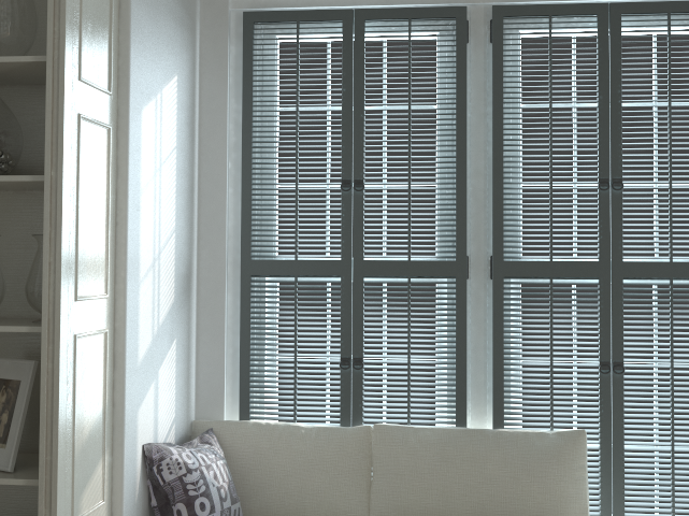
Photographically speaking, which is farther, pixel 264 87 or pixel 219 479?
pixel 264 87

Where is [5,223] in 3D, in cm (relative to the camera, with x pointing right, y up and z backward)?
(-104, 11, -294)

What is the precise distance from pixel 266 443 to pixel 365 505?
43 centimetres

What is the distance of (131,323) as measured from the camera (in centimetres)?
296

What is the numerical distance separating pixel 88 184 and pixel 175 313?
836 millimetres

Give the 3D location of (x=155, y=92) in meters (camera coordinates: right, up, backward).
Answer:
(-0.63, 0.55, -3.16)

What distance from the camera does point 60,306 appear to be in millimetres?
2522

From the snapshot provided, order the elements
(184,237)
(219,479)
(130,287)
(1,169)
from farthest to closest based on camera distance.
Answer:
(184,237)
(219,479)
(130,287)
(1,169)

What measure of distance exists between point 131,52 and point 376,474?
67.6 inches

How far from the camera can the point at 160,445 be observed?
3.16 m

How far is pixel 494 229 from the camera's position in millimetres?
3548

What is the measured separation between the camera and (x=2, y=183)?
2.66 metres

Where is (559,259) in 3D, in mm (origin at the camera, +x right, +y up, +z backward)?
(811, -6, -3592)

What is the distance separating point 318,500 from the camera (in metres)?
3.47

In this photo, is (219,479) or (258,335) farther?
(258,335)

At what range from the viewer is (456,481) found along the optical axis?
11.2 ft

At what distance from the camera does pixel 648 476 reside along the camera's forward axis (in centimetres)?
349

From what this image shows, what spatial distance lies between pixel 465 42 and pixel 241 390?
5.16 feet

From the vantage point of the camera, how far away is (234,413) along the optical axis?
3721mm

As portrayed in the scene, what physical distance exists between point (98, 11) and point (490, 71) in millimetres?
1536

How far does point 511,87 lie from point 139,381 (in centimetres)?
171

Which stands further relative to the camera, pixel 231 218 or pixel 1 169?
pixel 231 218

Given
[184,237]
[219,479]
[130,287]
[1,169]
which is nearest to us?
[1,169]
